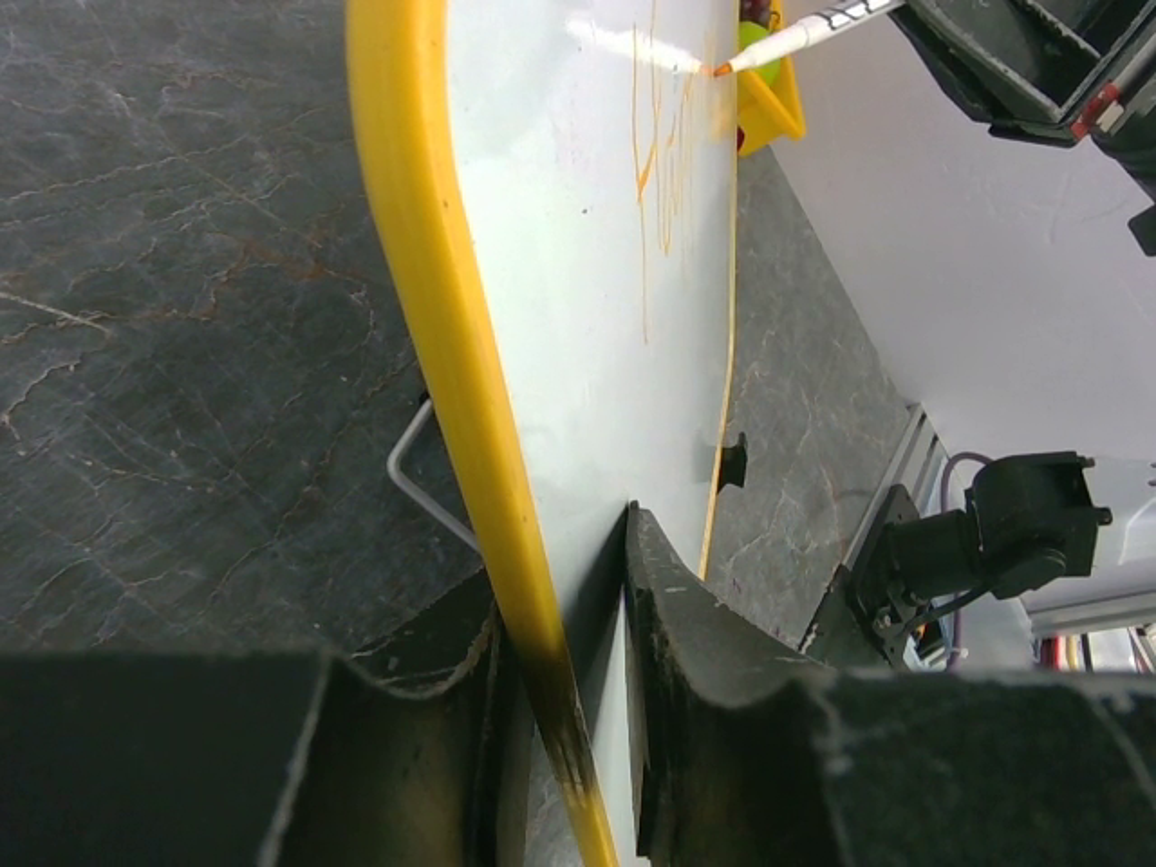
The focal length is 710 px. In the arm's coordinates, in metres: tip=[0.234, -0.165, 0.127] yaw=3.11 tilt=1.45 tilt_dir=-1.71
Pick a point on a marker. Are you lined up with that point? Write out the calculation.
Marker: pixel (808, 31)
Spot straight below the gripper: (578, 527)
Gap right in the image ~ 0.063 m
Gap up in the image ~ 0.194 m
Image right, in the arm's axes = (cos(yaw), sin(yaw)) = (cos(3.11), sin(3.11)) = (-1.000, 0.032)
Image up, in the arm's axes = (-sin(yaw), cos(yaw)) = (-0.032, -1.000)
Move = gap right * image right + gap up * image up = 0.063 * (-1.000, 0.032) + 0.194 * (-0.032, -1.000) = (-0.069, -0.192) m
Goal = tip + move = (0.234, -0.165) + (-0.069, -0.192) = (0.165, -0.357) m
Length of the move = sqrt((-0.069)**2 + (-0.192)**2) = 0.204 m
Lined up (within 0.02 m)? 0.204 >= 0.02, so no
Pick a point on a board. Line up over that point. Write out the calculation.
Board: pixel (548, 143)
Spot straight below the gripper: (578, 527)
Gap right in the image ~ -0.058 m
Gap up in the image ~ 0.015 m
Image right, in the arm's axes = (cos(yaw), sin(yaw)) = (cos(3.11), sin(3.11)) = (-1.000, 0.032)
Image up, in the arm's axes = (-sin(yaw), cos(yaw)) = (-0.032, -1.000)
Move = gap right * image right + gap up * image up = -0.058 * (-1.000, 0.032) + 0.015 * (-0.032, -1.000) = (0.058, -0.017) m
Goal = tip + move = (0.234, -0.165) + (0.058, -0.017) = (0.292, -0.182) m
Length of the move = sqrt(0.058**2 + (-0.017)**2) = 0.060 m
Lined up already (within 0.02 m)? 0.060 >= 0.02, so no
